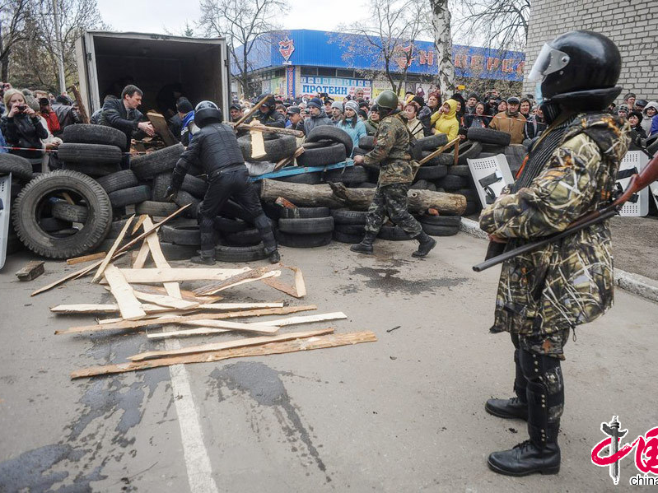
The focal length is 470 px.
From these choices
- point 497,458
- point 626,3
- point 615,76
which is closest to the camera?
point 615,76

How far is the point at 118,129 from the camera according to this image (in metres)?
7.14

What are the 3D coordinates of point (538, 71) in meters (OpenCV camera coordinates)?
(1.04, -0.88, 2.31)

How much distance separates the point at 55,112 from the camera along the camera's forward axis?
372 inches

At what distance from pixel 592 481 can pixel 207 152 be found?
17.2ft

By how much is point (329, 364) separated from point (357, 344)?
1.37ft

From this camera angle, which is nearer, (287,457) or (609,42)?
(609,42)

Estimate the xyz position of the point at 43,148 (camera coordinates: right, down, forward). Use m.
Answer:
(-4.47, -1.53, 7.53)

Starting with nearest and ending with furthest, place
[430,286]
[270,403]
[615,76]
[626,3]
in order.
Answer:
1. [615,76]
2. [270,403]
3. [430,286]
4. [626,3]

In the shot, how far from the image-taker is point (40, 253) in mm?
6167

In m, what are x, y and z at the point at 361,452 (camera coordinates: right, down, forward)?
(0.18, 1.17, 2.67)

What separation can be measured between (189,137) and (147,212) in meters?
1.65

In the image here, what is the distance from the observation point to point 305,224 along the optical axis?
682 centimetres

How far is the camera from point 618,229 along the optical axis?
7754 millimetres

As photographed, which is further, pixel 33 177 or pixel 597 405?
pixel 33 177

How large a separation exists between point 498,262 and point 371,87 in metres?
39.8

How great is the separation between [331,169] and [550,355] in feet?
18.9

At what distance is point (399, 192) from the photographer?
6622 millimetres

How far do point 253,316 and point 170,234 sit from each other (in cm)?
245

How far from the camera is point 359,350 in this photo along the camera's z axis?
153 inches

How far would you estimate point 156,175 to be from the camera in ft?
22.4

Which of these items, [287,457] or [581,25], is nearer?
[287,457]

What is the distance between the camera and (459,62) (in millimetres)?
33073
